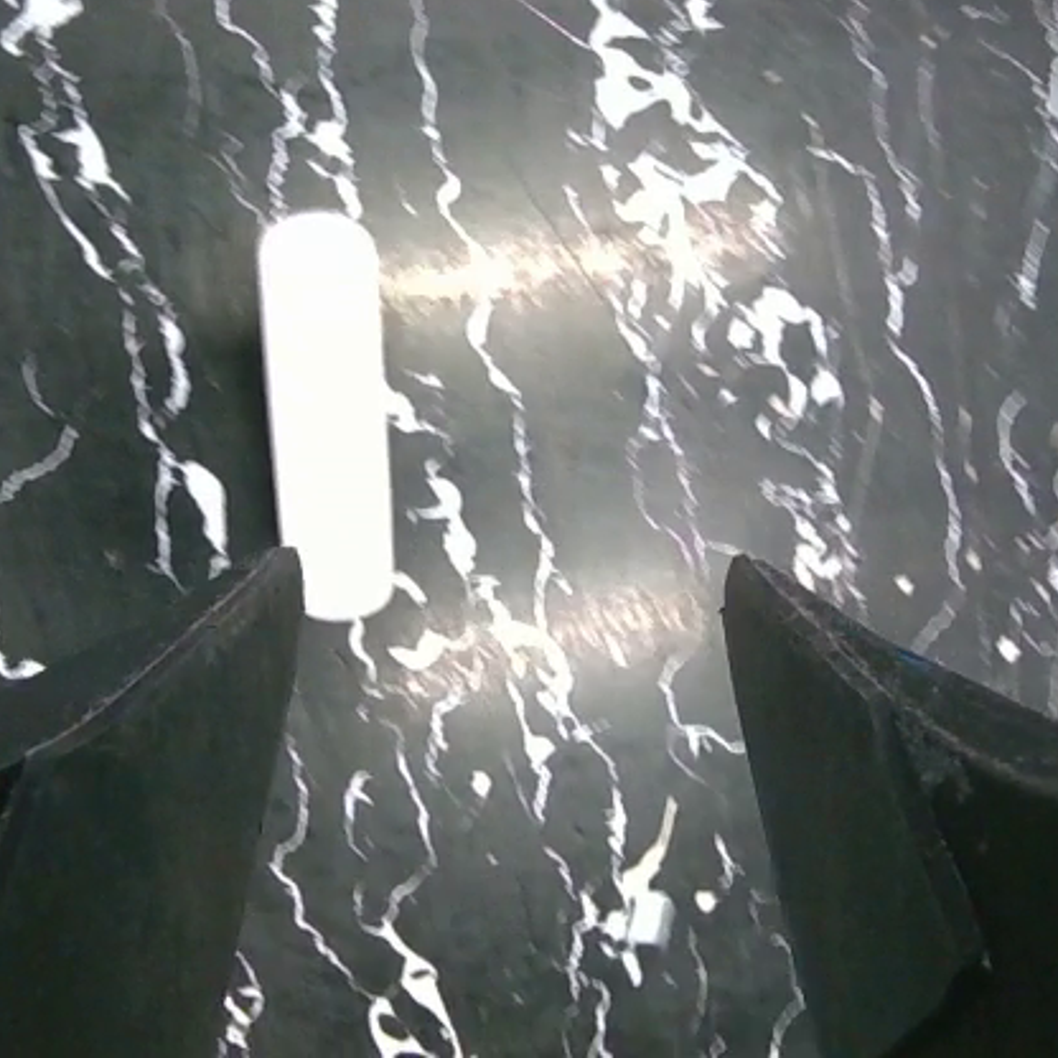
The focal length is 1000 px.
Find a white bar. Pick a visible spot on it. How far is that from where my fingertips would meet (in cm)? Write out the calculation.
Where the fingertips would meet: at (510, 577), depth ≈ 14.9 cm
White bar: at (326, 410), depth ≈ 24.8 cm
Ahead = object depth - fingertip depth = 24.8 - 14.9 = 9.9 cm
Right of the fingertips ≈ -4.7 cm
Down from the fingertips ≈ -2.9 cm
Total distance = √(ahead² + right² + down²) = √(9.9² + (-4.7)² + (-2.9)²) = 11.3 cm
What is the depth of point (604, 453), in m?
0.310
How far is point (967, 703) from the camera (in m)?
0.090
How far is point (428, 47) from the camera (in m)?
0.286
